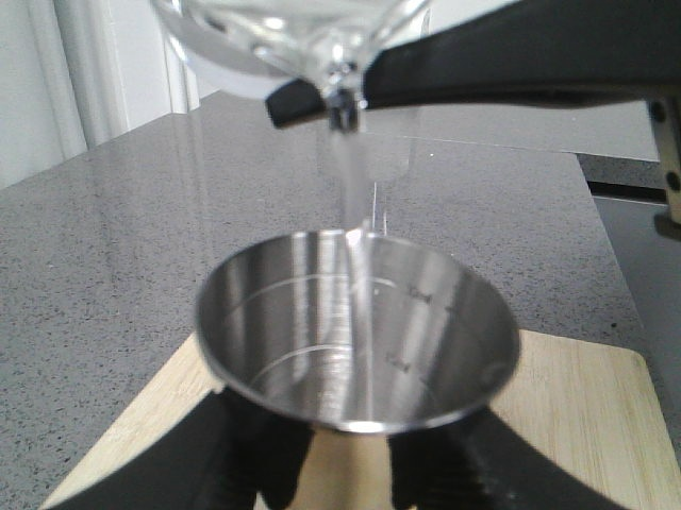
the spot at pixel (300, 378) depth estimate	100 millimeters
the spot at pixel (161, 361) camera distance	343 millimeters
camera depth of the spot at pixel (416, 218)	540 millimeters
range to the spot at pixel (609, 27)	78 millimeters
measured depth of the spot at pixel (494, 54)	83 millimeters
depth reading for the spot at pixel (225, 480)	85 millimeters
